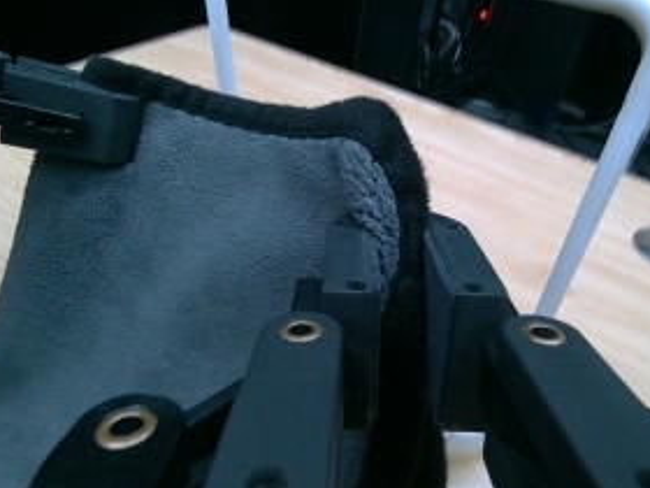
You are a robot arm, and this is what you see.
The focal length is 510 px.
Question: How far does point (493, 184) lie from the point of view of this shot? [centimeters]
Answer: 39.2cm.

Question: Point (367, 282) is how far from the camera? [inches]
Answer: 3.1in.

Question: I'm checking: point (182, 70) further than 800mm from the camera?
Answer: No.

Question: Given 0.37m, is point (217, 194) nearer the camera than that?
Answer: Yes.

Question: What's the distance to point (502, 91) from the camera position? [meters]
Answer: 1.817m.

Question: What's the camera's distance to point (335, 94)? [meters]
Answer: 0.499m.

